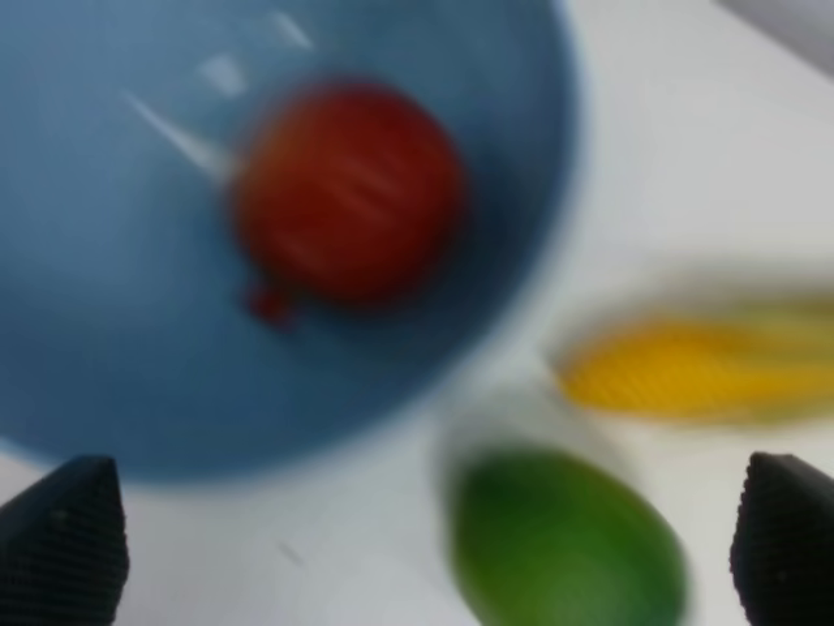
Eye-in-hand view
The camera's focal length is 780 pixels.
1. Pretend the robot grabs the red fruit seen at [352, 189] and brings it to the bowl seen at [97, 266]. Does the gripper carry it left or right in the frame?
left
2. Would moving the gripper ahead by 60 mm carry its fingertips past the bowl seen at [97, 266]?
No
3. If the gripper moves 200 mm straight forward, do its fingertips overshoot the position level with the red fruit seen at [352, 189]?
Yes
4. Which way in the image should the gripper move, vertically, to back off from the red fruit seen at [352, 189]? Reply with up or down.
down
